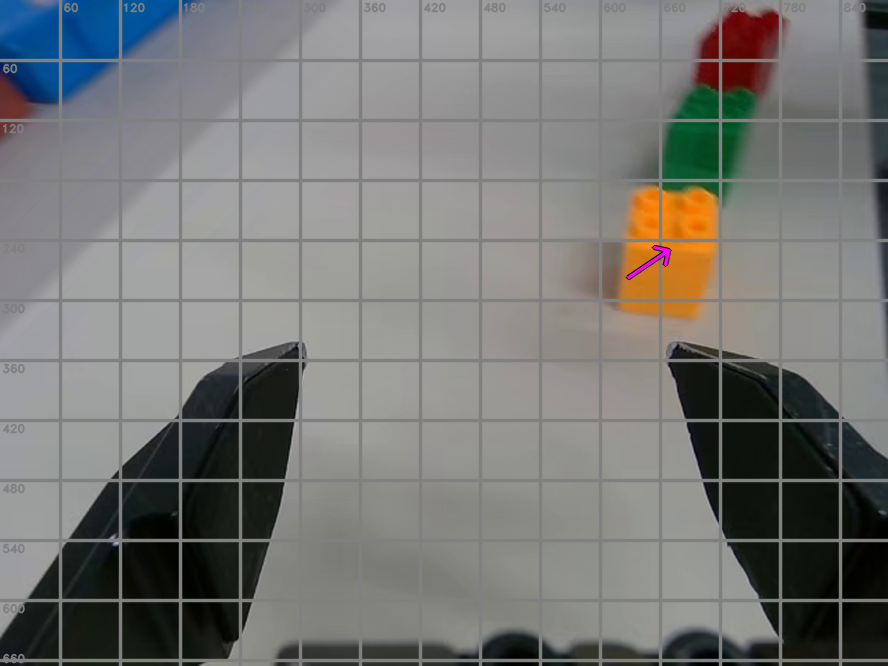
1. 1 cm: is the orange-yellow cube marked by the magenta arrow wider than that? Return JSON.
{"result": true}
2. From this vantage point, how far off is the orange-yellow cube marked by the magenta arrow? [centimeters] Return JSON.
{"result_cm": 18.9}
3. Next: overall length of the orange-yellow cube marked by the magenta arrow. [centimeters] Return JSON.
{"result_cm": 4.6}
